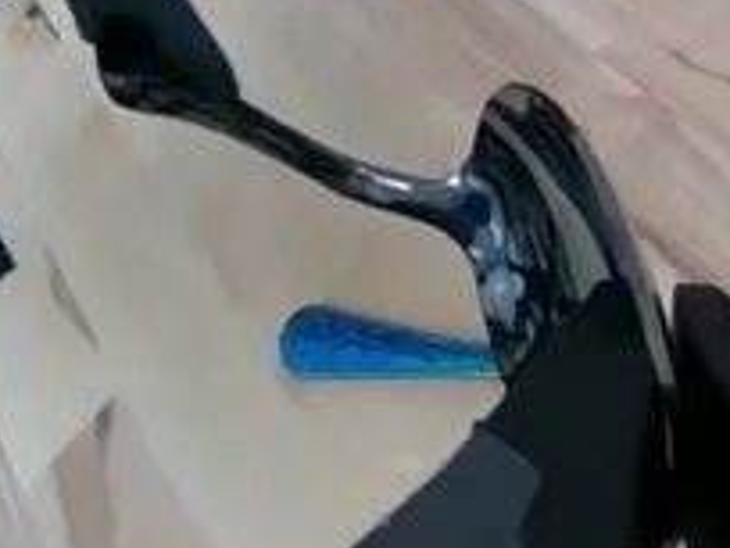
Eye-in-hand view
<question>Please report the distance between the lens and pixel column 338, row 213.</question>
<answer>That's 34.9 cm.</answer>
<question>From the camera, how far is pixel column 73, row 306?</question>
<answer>About 40.2 cm from the camera.</answer>
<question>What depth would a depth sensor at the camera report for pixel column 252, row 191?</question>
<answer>Pixel column 252, row 191 sits about 37.4 cm away.</answer>
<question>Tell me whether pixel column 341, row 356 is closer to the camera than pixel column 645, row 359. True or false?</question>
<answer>False</answer>
